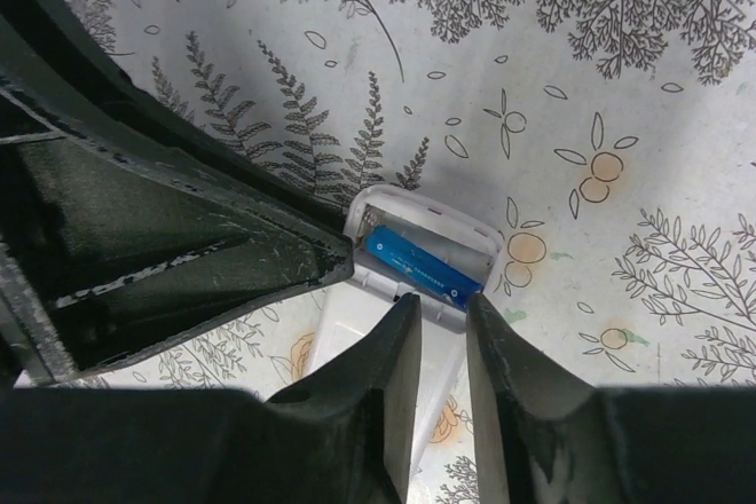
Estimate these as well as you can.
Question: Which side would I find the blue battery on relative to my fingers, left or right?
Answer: Left

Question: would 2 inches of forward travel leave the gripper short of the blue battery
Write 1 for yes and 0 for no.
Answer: 0

